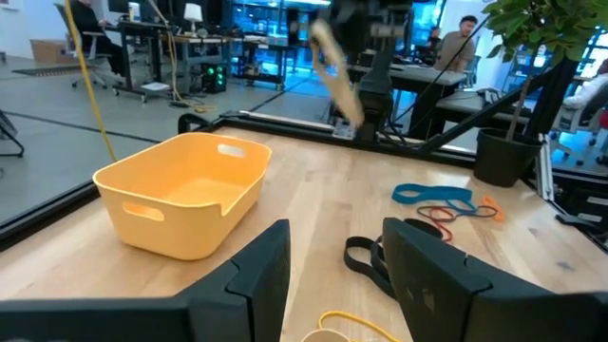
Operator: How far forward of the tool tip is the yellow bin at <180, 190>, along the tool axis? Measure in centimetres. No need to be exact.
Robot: 32
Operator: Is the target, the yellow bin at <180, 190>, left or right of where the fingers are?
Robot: left
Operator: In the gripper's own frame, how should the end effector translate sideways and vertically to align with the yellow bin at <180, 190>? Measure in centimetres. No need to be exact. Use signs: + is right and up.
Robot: (-20, -12)
